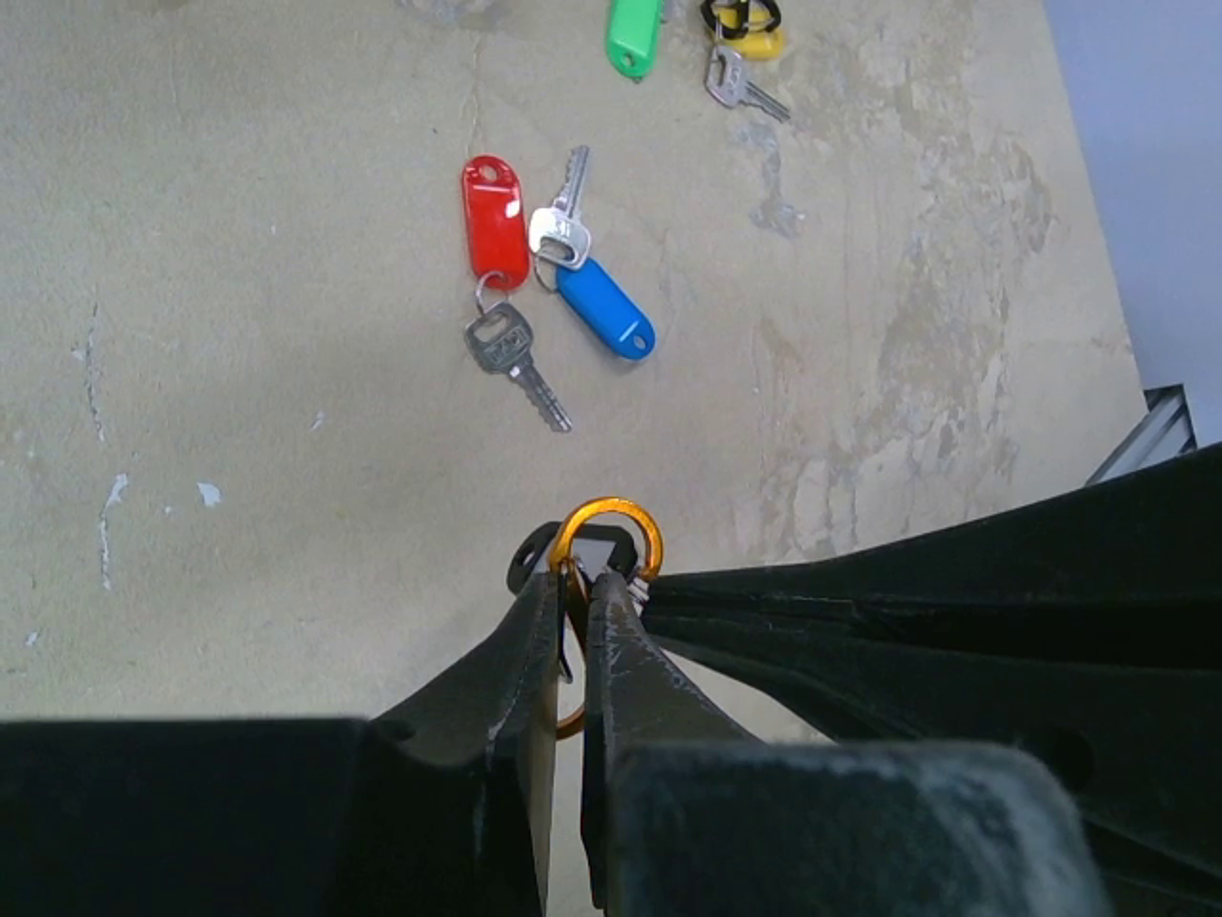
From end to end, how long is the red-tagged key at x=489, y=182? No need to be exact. About 5 centimetres.
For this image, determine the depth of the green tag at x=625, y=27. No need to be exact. About 30 centimetres.
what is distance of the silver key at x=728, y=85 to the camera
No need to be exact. About 34 centimetres.
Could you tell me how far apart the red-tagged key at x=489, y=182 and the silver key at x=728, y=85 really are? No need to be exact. About 14 centimetres.
